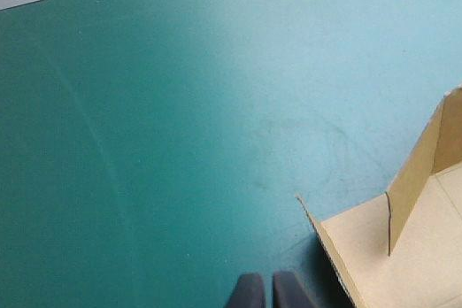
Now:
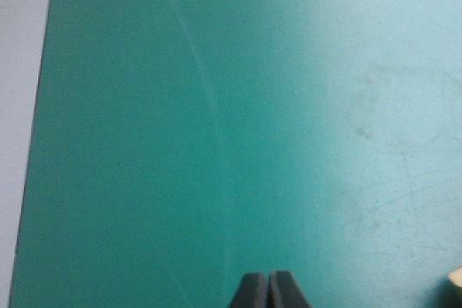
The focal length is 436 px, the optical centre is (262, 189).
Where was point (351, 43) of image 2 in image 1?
[240, 104]
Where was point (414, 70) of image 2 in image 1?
[299, 122]
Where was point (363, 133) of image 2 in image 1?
[260, 184]
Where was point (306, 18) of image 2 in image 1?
[197, 84]
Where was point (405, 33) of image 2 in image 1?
[287, 89]
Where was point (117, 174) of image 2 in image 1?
[17, 259]
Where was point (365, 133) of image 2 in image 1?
[263, 184]
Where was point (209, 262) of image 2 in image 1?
out of view
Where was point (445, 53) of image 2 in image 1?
[324, 104]
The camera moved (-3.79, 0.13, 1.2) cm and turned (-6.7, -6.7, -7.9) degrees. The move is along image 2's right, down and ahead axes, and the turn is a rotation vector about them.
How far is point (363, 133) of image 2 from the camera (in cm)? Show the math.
In image 1: (260, 184)
Lens distortion: small
Corrected for the turn = (260, 184) rotated by (6.7, 6.7, 7.9) degrees = (316, 136)
Shift in x = 316 - 363 = -47 px
Pixels from centre = 316 - 262 = 54 px
Depth = (focal length * move right - pixels from centre * move ahead) / shift = (436 * (-3.79) - 54 * 1.2) / (-47) = (-1652.44 - 64.8) / (-47) = -1717.24 / (-47) = 36.5 cm
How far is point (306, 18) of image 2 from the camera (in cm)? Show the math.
In image 1: (197, 84)
Lens distortion: small
Corrected for the turn = (197, 84) rotated by (6.7, 6.7, 7.9) degrees = (266, 25)
Shift in x = 266 - 306 = -40 px
Pixels from centre = 266 - 262 = 4 px
Depth = (focal length * move right - pixels from centre * move ahead) / shift = (436 * (-3.79) - 4 * 1.2) / (-40) = (-1652.44 - 4.8) / (-40) = -1657.24 / (-40) = 41.4 cm
